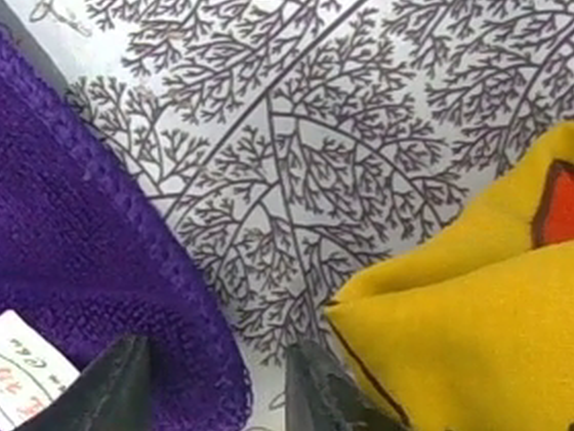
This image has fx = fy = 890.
Range to the spot at (210, 154)? Report lengths in centimetres. 15.0 cm
Range to the spot at (206, 89)? Report lengths in centimetres. 14.8 cm
Range to the spot at (156, 210)? Report lengths in centimetres. 15.4 cm
Range to the spot at (27, 165)? Report lengths in centimetres. 15.1 cm
